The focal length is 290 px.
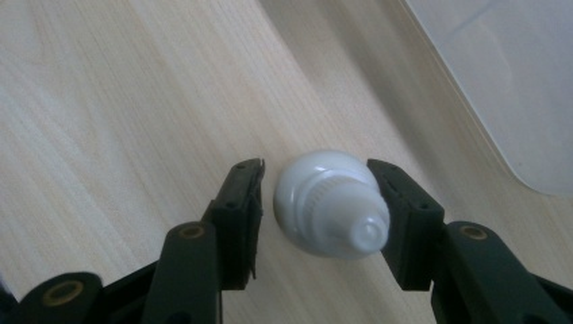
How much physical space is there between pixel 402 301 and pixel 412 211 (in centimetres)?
8.5

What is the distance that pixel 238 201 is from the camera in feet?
0.248

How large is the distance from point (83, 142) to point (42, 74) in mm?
34

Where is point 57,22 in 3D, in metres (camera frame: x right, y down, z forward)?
(-0.100, -0.061, 0.128)

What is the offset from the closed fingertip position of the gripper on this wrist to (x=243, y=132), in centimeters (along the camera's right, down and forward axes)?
(-2.8, -1.9, 1.9)

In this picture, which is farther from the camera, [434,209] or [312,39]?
[312,39]

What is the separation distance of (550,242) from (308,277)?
116mm

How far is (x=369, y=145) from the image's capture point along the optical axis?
13.4 cm

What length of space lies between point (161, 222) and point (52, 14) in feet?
0.337

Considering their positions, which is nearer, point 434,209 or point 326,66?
point 434,209

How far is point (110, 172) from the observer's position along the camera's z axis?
12.9cm

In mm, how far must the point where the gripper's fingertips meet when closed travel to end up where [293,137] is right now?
27

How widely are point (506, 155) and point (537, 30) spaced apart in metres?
0.060

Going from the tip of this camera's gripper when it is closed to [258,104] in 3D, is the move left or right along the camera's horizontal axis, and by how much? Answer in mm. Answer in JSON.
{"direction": "left", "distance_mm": 21}

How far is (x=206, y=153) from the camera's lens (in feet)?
0.429

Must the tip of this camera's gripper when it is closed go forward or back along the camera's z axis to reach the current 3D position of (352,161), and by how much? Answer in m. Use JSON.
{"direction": "back", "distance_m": 0.020}

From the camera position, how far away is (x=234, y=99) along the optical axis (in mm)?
131

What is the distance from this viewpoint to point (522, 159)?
0.136 metres

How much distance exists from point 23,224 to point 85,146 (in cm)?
4.4

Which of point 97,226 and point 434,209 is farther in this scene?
point 97,226

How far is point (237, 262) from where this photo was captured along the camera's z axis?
0.073 meters

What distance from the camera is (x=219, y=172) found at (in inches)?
5.16

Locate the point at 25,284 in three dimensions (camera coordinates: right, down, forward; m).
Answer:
(-0.114, 0.054, 0.128)

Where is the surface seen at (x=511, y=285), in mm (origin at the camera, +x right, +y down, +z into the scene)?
(40, 22, 52)

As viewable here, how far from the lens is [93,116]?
12.9 centimetres
